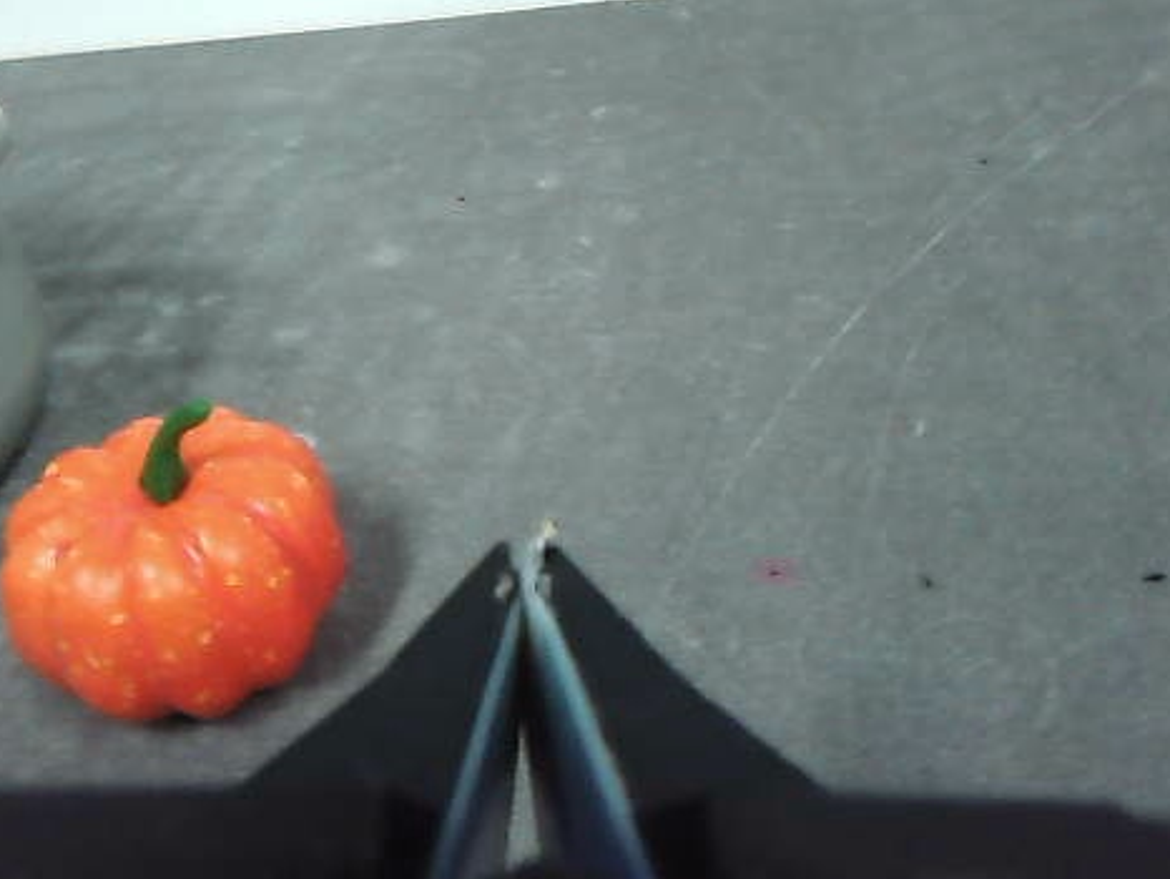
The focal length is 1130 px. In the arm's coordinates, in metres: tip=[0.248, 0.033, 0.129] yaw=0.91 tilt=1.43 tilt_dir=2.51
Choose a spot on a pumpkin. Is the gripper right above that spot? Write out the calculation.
Pumpkin: pixel (179, 558)
Spot straight below the gripper: below the picture
Offset right in the picture ≈ -0.088 m
Offset up in the picture ≈ 0.096 m
Picture right, in the arm's axes = (cos(yaw), sin(yaw)) = (cos(0.91), sin(0.91)) = (0.614, 0.790)
Picture up, in the arm's axes = (-sin(yaw), cos(yaw)) = (-0.790, 0.614)
Move = offset right · picture right + offset up · picture up = -0.088 · (0.614, 0.790) + 0.096 · (-0.790, 0.614) = (-0.130, -0.011) m
New position = tip + move = (0.248, 0.033) + (-0.130, -0.011) = (0.118, 0.022) m
Distance to move = √((-0.130)² + (-0.011)²) = 0.130 m
Lined up (within 0.02 m)? 0.130 ≥ 0.02, so no
